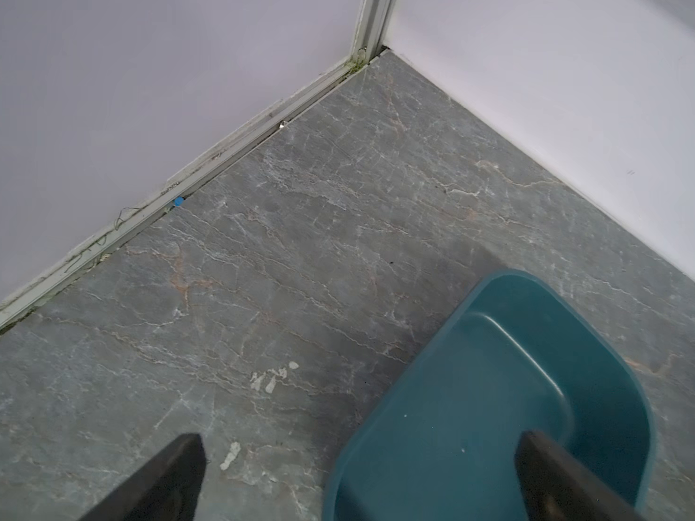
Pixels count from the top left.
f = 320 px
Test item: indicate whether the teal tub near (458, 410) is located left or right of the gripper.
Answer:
right
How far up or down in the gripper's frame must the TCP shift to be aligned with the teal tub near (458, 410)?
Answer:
down 128 millimeters
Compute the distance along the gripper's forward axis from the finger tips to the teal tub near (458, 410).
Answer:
127 millimeters
